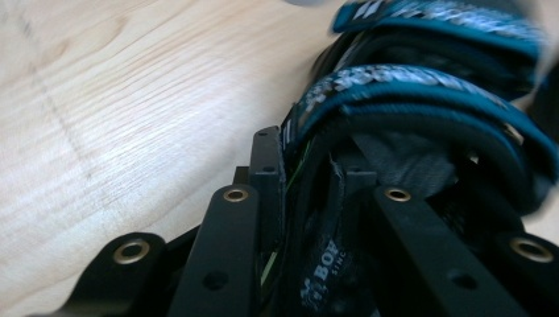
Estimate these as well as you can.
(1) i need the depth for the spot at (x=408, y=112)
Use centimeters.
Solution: ~8.7 centimeters.
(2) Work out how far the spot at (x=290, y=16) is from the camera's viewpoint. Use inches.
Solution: ~6.9 inches.
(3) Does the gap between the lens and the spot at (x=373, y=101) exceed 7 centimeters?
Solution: Yes.
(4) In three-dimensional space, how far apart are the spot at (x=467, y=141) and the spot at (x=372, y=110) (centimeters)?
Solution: ~3.0 centimeters.
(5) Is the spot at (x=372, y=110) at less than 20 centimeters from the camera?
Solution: Yes.
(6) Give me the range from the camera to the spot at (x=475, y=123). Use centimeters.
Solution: ~8.4 centimeters.
